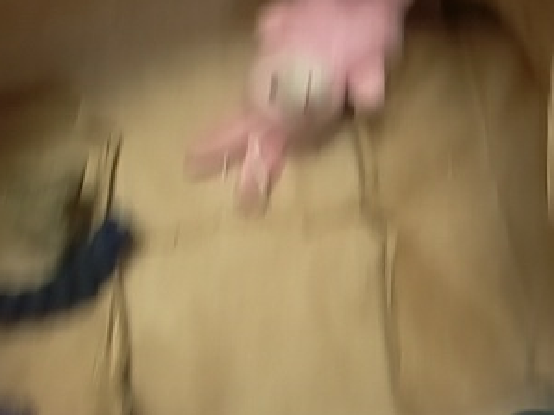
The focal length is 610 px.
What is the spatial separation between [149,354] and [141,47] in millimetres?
119

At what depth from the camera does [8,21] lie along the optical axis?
0.217 meters

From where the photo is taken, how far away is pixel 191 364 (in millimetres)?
225

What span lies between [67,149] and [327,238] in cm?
10.6

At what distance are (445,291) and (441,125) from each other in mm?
65

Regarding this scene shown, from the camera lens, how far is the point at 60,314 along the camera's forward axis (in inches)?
8.66

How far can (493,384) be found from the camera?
23.0 centimetres

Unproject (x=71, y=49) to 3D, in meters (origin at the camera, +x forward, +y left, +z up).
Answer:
(0.234, 0.079, 0.061)

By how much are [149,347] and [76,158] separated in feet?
0.255

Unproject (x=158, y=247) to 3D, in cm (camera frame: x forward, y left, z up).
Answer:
(23.2, 4.5, -1.5)

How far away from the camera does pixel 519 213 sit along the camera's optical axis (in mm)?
241

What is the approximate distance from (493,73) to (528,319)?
0.095 m

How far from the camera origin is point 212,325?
0.749 feet

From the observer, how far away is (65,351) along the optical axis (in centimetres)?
22.0

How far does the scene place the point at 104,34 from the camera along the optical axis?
0.768ft

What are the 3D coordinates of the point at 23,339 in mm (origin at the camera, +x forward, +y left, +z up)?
(219, 95, -49)

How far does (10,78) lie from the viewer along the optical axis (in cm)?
23.2

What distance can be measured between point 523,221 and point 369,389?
0.088 metres
